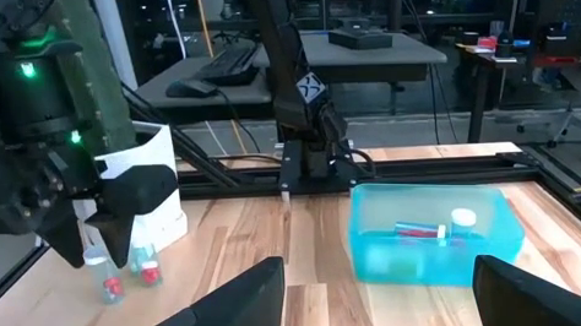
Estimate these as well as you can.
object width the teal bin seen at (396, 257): 17.6 cm
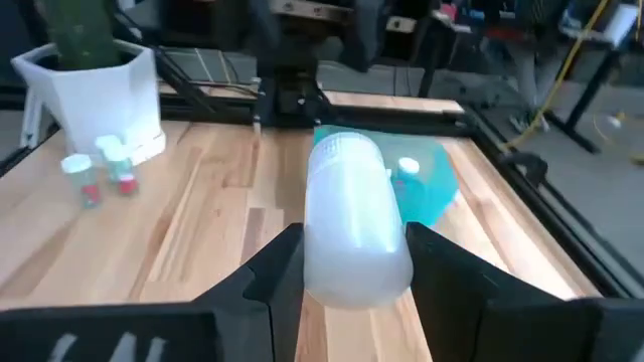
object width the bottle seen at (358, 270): 3.1 cm
